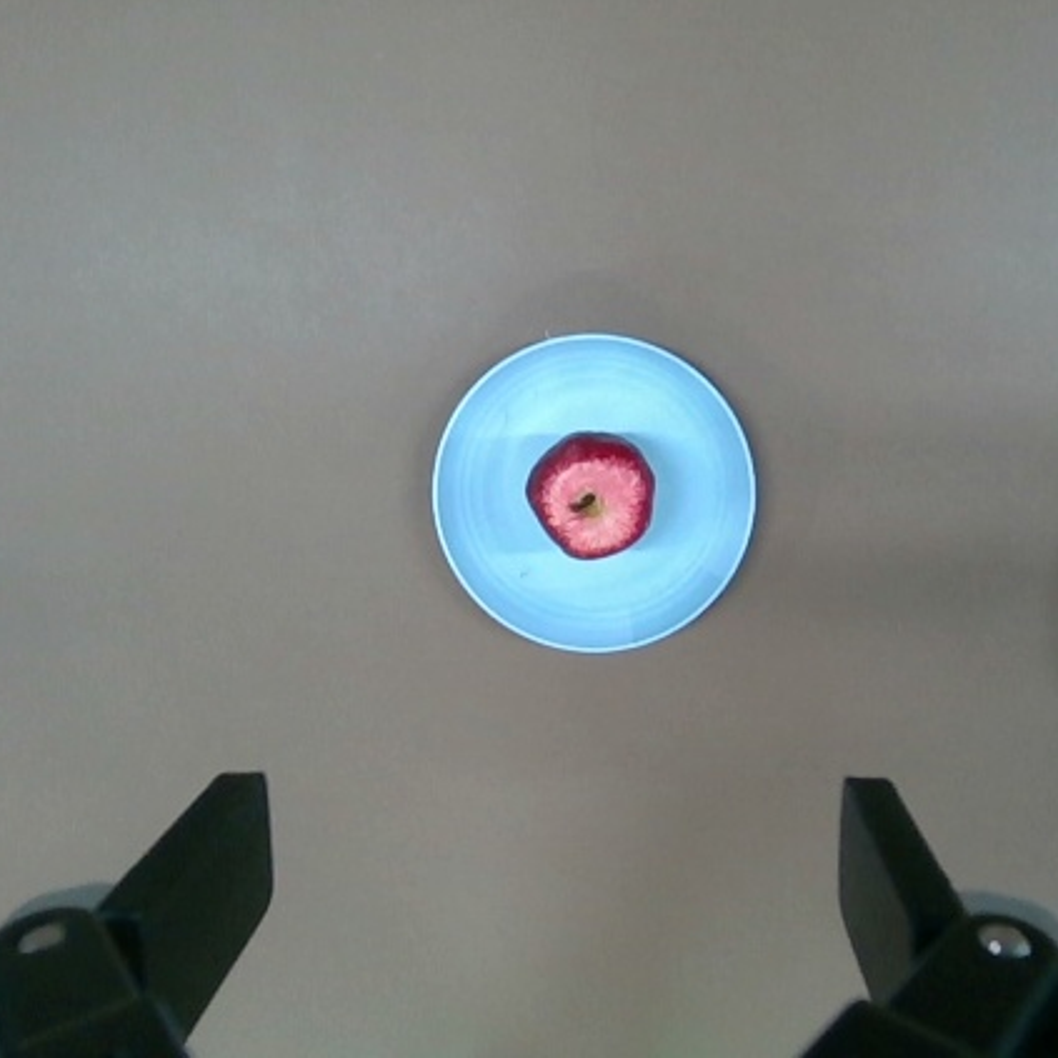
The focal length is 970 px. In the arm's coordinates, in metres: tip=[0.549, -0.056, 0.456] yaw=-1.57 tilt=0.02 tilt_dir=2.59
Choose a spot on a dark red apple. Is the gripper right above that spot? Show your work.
Dark red apple: at (589, 488)
Going straight down, the gripper lands at: (604, 511)
Offset right in the picture: about -0.008 m
Offset up in the picture: about 0.013 m
Picture right, in the arm's axes = (cos(yaw), sin(yaw)) = (cos(-1.57), sin(-1.57)) = (0.001, -1.000)
Picture up, in the arm's axes = (-sin(yaw), cos(yaw)) = (1.000, 0.001)
Move = offset right * picture right + offset up * picture up = -0.008 * (0.001, -1.000) + 0.013 * (1.000, 0.001) = (0.013, 0.008) m
Target = tip + move = (0.549, -0.056) + (0.013, 0.008) = (0.562, -0.048) m
Distance to move = sqrt(0.013^2 + 0.008^2) = 0.015 m
Lined up (within 0.02 m)? 0.015 < 0.02, so yes
